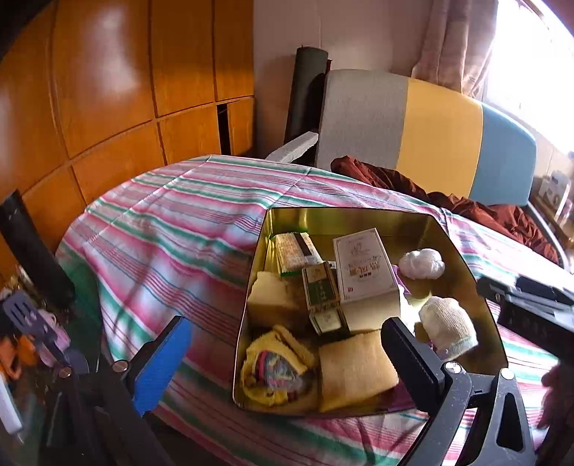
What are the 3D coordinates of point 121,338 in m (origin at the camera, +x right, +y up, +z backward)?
(-0.207, -0.126, -0.203)

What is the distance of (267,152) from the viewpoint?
139.8cm

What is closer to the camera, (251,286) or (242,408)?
(242,408)

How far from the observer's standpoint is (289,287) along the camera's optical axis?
0.768 feet

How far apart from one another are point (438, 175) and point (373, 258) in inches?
35.30

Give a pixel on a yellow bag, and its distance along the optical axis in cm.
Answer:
[276, 370], 15.0 cm

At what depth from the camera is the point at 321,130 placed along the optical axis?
3.230 ft

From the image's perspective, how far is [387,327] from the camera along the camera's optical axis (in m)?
0.10

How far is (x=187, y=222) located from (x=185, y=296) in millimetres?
184

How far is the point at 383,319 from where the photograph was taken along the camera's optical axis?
17.9 centimetres

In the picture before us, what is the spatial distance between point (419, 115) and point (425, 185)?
31.7cm

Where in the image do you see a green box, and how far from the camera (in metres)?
[321, 288], 0.213 metres

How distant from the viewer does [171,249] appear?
0.34 m

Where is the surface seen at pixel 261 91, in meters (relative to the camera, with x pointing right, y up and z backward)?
(-0.155, 0.886, -1.208)

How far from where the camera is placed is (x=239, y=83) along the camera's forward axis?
3.524ft

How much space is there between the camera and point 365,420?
0.475 ft

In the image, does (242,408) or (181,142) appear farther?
(181,142)

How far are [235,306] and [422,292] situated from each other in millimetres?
250

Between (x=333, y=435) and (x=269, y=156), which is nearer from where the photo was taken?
(x=333, y=435)

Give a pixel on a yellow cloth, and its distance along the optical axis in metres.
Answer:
(354, 370), 0.154 metres
